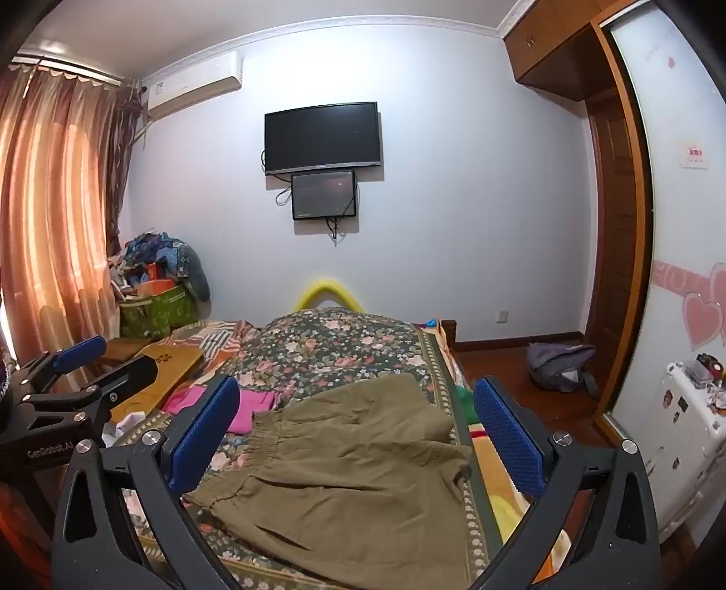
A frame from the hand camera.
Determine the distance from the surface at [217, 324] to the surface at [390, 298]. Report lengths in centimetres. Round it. 108
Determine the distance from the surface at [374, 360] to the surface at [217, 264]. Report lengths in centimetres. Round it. 152
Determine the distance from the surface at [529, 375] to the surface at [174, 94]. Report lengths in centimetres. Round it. 318
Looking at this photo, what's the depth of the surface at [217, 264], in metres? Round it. 1.80
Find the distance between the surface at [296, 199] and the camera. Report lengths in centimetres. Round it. 160
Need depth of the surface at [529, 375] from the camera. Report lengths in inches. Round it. 59
